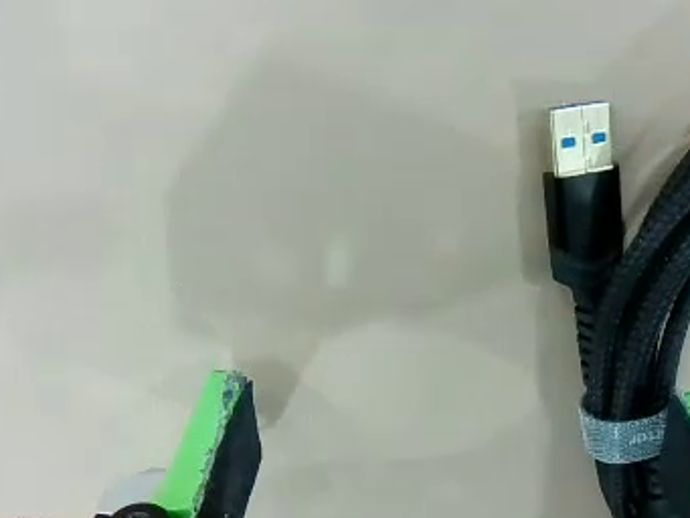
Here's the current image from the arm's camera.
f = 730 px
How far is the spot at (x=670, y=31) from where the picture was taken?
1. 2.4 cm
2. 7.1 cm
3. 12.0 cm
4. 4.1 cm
3
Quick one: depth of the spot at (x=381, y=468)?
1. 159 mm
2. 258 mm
1
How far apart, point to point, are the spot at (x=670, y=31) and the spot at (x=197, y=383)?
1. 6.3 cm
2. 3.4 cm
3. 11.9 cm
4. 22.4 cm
3
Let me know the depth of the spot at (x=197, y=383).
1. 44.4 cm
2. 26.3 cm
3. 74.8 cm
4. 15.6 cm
4
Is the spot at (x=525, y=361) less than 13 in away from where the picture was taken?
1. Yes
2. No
1
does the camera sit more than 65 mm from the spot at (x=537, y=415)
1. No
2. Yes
2
